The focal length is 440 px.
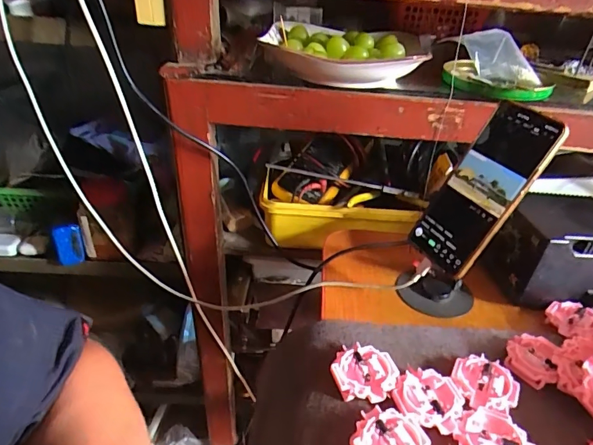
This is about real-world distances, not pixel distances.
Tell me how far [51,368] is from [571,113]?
1.873 ft

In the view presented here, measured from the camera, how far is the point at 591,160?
2.495 feet

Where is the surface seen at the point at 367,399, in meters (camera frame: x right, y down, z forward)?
(0.056, 0.140, 0.338)

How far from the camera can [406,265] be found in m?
0.51

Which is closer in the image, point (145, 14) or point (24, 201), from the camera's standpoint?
point (145, 14)

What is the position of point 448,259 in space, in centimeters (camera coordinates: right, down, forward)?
(14.7, 3.6, 41.5)

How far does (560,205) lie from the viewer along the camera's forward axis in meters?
0.49

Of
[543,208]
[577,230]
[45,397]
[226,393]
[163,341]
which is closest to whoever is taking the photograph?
[45,397]

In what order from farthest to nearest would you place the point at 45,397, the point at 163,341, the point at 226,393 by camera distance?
the point at 163,341
the point at 226,393
the point at 45,397

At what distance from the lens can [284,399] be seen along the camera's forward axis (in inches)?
14.25

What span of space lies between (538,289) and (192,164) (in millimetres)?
412

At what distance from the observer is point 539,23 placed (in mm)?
803

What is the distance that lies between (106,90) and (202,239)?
54.0 centimetres

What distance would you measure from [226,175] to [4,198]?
1.438 feet

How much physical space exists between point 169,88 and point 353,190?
0.30m

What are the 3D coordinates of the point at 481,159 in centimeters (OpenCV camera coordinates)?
(17.9, -6.1, 41.9)

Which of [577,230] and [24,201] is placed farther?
[24,201]

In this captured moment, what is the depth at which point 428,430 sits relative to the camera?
0.32 meters

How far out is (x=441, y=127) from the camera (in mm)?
510

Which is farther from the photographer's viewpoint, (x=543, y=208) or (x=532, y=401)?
(x=543, y=208)

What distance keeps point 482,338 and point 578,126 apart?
11.27 inches

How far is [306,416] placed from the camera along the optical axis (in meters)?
0.34

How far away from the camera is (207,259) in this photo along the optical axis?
62.1 cm
